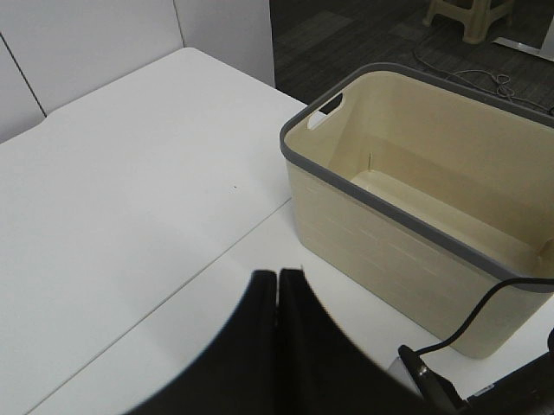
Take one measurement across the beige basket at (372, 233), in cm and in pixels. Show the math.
Actual span: about 30.7 cm
Edge pixels: (384, 300), (458, 86)
Apparent span = sqrt((458 - 384)^2 + (300 - 86)^2) = 226 px
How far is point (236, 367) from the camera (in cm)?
7.2
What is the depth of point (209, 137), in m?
0.893
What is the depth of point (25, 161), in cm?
87.8
